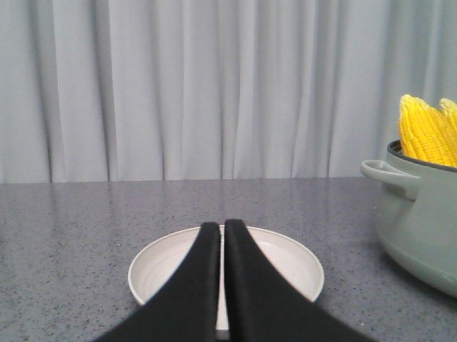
In the camera picture, the vertical way to aim at the bare white plate at (153, 266) is down.
The off-center distance of the corn cob at (427, 135) from the gripper centerline is 9 in right.
To line the gripper up with the bare white plate at (153, 266), it needs to move 3 in left.
